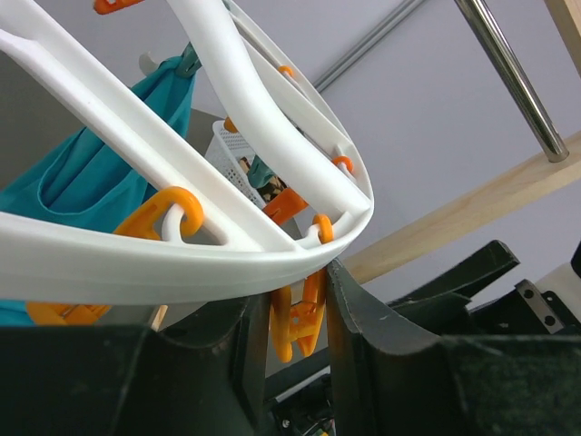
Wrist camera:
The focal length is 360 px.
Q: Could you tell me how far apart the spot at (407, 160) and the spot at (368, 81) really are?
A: 25.3cm
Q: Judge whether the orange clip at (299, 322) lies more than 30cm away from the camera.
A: No
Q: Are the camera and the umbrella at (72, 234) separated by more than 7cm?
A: I can't spot any umbrella.
